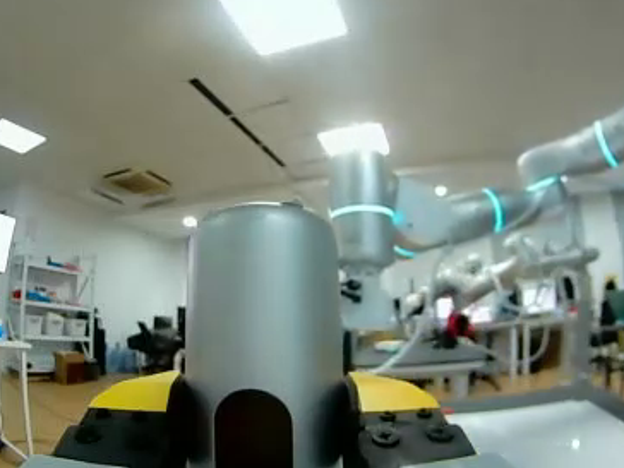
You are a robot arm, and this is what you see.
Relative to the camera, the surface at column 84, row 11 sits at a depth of 156.4 cm.
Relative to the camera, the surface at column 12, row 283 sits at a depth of 340.3 cm.
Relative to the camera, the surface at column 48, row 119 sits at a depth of 254.7 cm.
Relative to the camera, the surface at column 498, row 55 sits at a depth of 221.0 cm.
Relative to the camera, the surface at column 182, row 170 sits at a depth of 392.2 cm.
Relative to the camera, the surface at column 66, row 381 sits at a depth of 328.6 cm.
